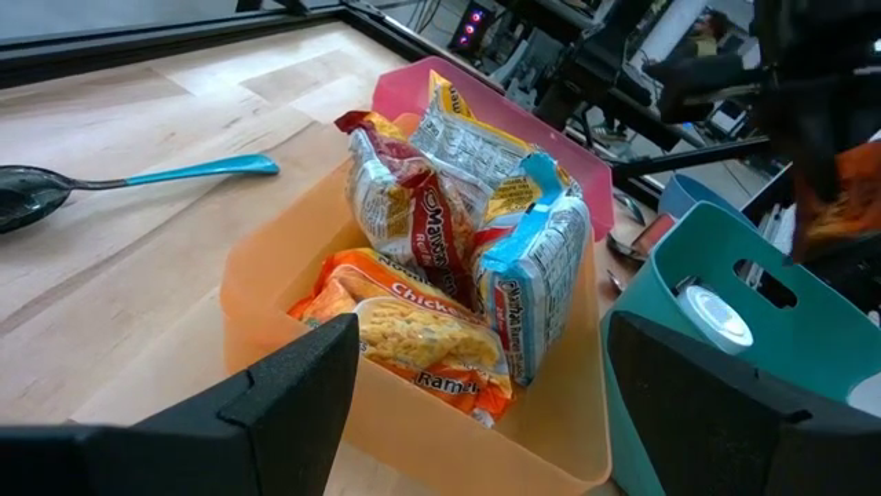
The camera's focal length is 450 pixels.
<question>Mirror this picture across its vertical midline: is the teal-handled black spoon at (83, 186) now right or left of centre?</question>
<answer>right</answer>
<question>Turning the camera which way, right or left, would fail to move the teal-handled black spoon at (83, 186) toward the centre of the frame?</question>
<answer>right</answer>
